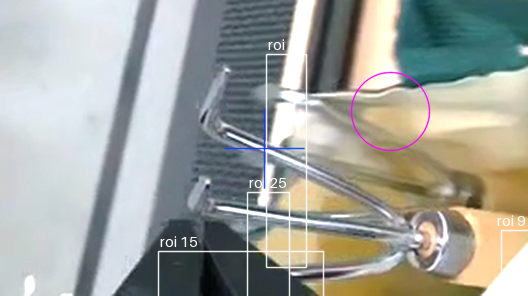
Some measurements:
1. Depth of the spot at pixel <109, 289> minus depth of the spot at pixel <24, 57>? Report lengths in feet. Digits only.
-1.5
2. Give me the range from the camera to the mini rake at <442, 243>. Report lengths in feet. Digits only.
0.4
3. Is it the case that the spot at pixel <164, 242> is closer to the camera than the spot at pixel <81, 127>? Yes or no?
Yes.
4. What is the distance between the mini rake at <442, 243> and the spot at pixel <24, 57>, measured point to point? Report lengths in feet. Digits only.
6.7
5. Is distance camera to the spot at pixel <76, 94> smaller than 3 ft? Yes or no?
No.
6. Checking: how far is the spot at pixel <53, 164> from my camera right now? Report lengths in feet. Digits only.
5.6
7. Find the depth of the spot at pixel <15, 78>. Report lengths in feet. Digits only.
6.4
